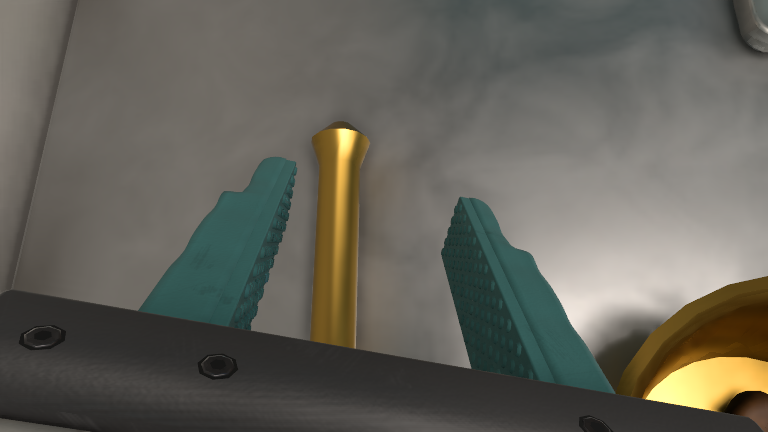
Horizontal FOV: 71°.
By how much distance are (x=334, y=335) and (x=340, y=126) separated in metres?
0.107

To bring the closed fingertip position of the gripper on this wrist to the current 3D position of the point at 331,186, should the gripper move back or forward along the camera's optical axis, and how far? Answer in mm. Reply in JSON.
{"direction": "forward", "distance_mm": 83}

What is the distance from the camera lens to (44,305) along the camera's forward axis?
0.069 metres

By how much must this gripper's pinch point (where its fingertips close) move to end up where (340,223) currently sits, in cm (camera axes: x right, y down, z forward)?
(-1.7, 0.6, 7.6)

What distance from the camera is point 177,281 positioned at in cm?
9.9

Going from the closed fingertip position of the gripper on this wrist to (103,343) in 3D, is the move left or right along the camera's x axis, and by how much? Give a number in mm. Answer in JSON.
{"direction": "left", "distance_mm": 30}

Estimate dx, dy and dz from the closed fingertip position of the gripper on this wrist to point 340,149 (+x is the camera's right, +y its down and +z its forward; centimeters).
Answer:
(-1.8, -3.2, 8.8)

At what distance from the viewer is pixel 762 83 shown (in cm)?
27.6

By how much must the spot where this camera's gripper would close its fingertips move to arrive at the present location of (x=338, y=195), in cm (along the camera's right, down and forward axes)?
(-1.8, -0.8, 8.1)

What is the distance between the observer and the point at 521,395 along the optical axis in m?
0.075

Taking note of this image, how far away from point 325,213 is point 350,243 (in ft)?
0.065

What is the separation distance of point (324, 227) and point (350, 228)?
13 millimetres

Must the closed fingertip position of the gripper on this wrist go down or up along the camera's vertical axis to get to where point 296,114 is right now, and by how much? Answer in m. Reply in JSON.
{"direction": "up", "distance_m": 0.058}

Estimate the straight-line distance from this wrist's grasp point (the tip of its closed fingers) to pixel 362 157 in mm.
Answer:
102

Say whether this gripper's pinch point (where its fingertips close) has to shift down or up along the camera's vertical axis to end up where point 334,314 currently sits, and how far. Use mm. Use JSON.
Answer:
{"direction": "down", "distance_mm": 47}

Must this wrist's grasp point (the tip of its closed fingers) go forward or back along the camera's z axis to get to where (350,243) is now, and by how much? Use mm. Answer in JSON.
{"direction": "forward", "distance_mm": 75}

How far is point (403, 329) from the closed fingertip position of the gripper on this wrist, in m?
0.102

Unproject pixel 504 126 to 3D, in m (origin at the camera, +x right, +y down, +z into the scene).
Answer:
(0.066, -0.049, 0.293)

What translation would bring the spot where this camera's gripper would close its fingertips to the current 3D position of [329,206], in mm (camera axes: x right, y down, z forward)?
(-23, -3, 79)

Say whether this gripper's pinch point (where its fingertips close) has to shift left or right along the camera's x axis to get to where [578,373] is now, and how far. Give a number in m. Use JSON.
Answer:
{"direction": "right", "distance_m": 0.041}
